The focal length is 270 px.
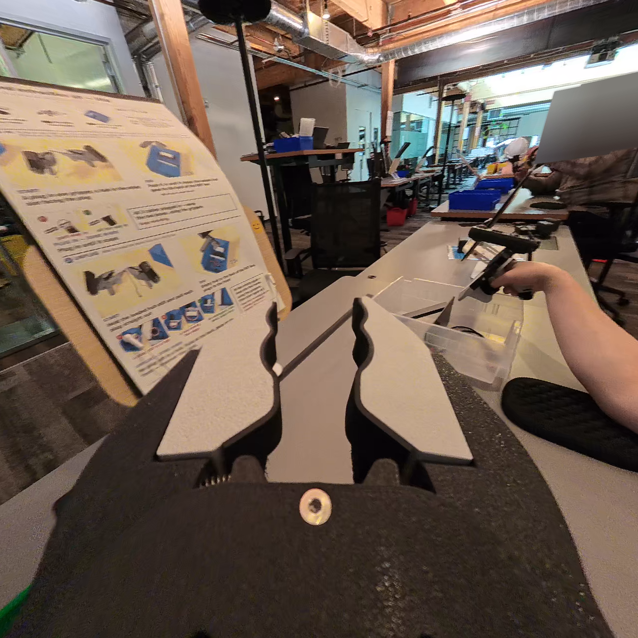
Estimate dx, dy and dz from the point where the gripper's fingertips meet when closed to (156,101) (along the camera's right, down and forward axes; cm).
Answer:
(-28.7, -37.8, 33.1)

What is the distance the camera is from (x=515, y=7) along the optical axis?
3868 millimetres

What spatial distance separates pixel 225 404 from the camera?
0.240 ft

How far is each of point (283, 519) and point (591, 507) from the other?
0.484 metres

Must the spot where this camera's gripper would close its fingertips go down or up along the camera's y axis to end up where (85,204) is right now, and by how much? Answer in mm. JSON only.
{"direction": "up", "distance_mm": 130}

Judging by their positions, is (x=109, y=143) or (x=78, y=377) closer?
(x=109, y=143)

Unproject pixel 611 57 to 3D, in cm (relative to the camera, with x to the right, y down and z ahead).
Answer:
(466.8, -417.4, 427.5)

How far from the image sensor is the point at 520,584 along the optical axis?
41mm

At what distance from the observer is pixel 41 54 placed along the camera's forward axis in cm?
307.1

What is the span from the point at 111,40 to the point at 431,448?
4692mm

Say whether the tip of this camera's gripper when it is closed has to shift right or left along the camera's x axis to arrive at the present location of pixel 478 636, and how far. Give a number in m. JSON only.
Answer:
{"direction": "right", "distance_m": 0.023}

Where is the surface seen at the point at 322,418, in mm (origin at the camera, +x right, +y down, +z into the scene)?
(6, 176, 471)

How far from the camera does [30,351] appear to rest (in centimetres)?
211.1

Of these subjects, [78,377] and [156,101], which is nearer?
[156,101]

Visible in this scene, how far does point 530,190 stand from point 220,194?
2.666 metres

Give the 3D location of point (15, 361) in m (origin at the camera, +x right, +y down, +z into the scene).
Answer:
(-2.267, 0.319, 2.001)

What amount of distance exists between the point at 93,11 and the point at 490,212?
4.285m

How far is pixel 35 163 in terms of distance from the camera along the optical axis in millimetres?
301

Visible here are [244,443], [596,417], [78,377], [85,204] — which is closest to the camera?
[244,443]

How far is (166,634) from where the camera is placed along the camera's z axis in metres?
0.036

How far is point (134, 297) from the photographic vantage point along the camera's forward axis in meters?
0.350

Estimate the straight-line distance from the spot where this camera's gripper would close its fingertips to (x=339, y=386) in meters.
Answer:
0.419

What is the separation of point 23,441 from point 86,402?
0.929ft

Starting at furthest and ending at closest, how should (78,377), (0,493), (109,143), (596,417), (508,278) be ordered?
(78,377), (0,493), (508,278), (596,417), (109,143)

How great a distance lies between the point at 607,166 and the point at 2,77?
2.448 m

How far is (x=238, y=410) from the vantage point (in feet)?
0.234

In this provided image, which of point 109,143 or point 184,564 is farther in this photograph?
point 109,143
